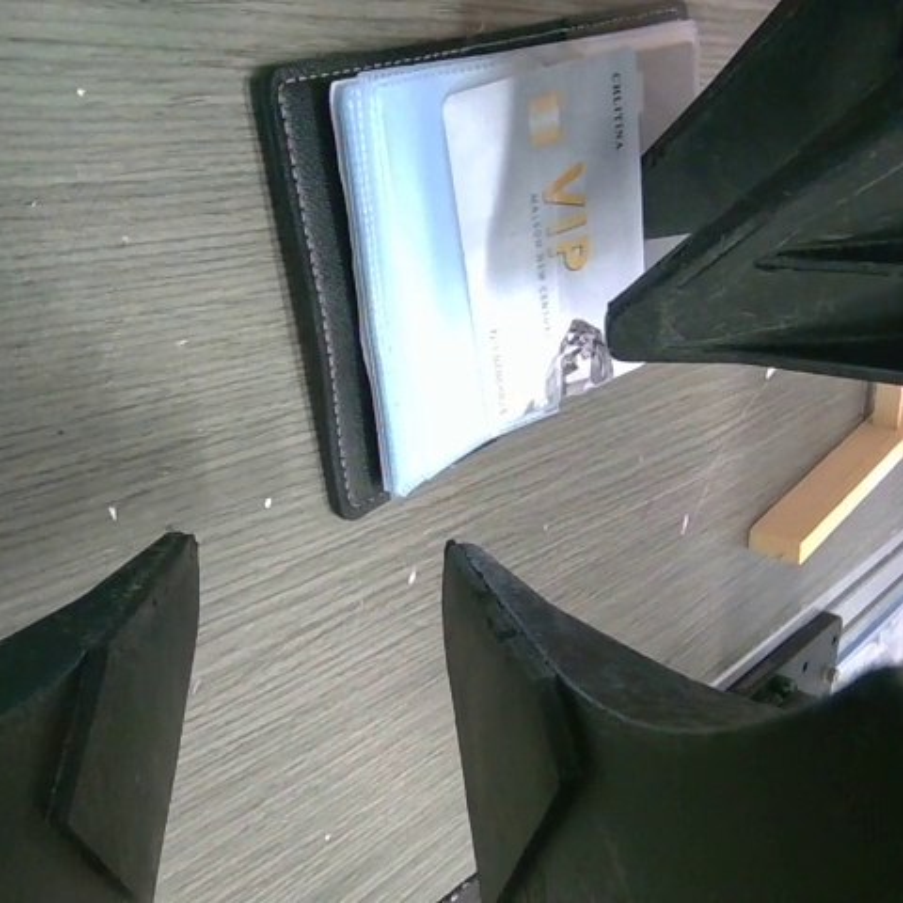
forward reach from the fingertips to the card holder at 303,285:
0.06 meters.
